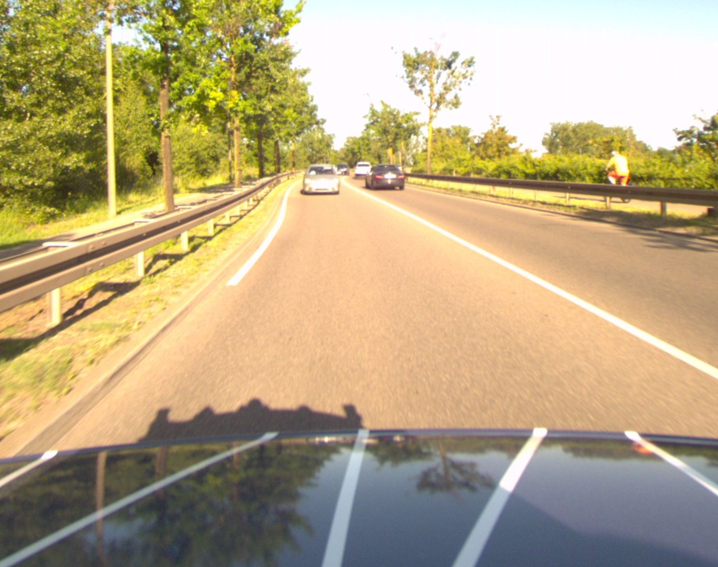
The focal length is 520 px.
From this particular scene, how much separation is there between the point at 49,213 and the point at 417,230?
31.7 feet

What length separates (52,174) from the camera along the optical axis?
13468 mm

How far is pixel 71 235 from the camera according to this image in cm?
1230

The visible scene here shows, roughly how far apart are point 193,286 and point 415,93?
2887cm

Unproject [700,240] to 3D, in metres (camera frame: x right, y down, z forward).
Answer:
(6.02, -0.76, 9.18)

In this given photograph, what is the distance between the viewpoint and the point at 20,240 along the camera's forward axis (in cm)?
1139

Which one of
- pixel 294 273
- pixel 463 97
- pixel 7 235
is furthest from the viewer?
pixel 463 97

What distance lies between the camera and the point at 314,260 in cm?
890

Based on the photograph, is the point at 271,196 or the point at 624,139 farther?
the point at 624,139

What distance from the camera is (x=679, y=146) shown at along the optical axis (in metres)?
16.6

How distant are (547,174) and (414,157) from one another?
5382 centimetres

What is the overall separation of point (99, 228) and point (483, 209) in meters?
11.1

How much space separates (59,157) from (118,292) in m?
10.1

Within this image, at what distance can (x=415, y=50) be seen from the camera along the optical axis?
101 ft

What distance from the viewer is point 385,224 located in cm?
1326

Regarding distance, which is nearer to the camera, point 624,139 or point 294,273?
point 294,273

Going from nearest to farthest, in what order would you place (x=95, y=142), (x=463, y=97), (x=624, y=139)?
(x=95, y=142) → (x=624, y=139) → (x=463, y=97)

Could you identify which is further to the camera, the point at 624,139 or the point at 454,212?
the point at 624,139

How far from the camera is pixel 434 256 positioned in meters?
8.95

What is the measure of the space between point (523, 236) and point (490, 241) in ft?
3.32

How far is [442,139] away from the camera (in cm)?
6456

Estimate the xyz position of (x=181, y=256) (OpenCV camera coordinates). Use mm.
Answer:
(-2909, -460, 8715)

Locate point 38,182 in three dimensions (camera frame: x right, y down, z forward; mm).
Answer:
(-8195, -2558, 13220)
